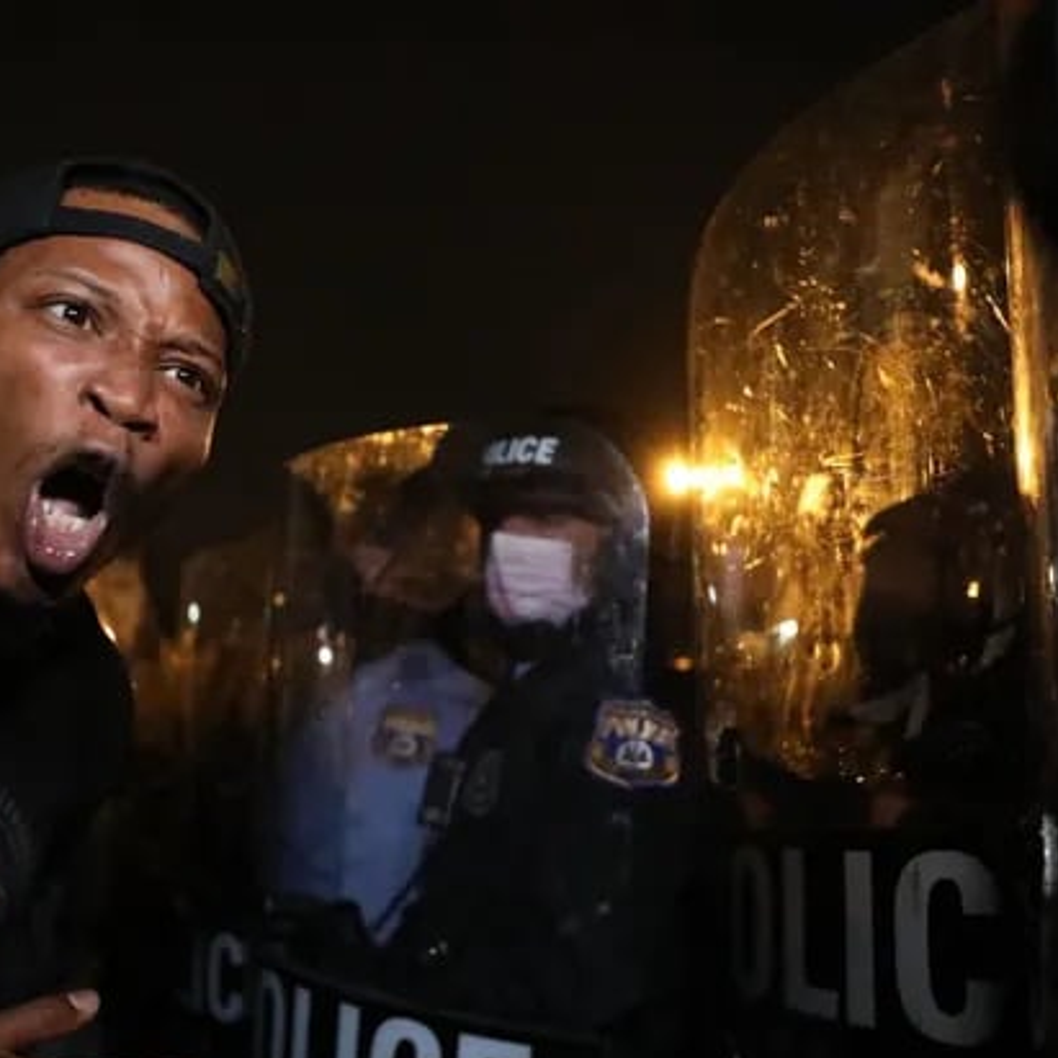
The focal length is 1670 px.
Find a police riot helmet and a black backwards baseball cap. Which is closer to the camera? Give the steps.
Police riot helmet: at (575, 490), depth ≈ 168.2 cm
Black backwards baseball cap: at (55, 217), depth ≈ 107.9 cm
Comparison: 107.9 < 168.2
Answer: black backwards baseball cap
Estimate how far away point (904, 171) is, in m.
1.143
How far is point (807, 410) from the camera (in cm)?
120.3
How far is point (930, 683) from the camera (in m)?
1.091
